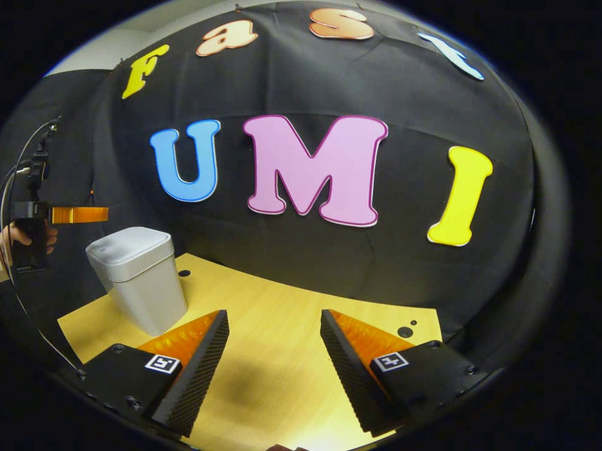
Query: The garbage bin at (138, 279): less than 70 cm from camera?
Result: Yes.
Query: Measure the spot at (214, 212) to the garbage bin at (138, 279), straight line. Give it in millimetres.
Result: 373 mm.
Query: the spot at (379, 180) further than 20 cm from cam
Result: Yes.
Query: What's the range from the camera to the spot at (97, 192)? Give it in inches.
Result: 22.9 in.
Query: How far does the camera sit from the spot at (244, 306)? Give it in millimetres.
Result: 573 mm.
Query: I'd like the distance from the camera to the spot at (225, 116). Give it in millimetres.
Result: 466 mm.
